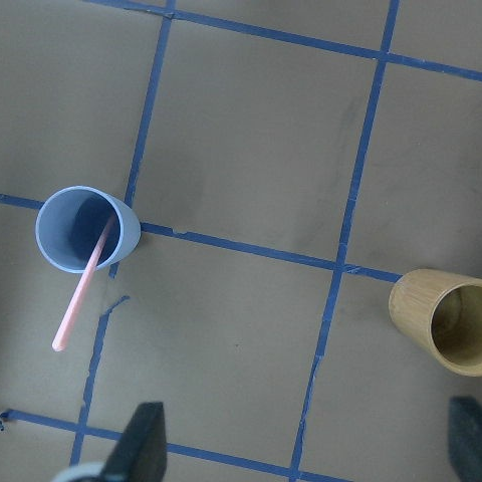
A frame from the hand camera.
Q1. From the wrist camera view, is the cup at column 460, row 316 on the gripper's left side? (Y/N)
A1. N

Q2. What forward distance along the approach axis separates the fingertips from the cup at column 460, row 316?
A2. approximately 0.341 m

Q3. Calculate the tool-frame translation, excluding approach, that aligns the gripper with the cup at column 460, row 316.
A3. 0.195 m to the right; 0.056 m down

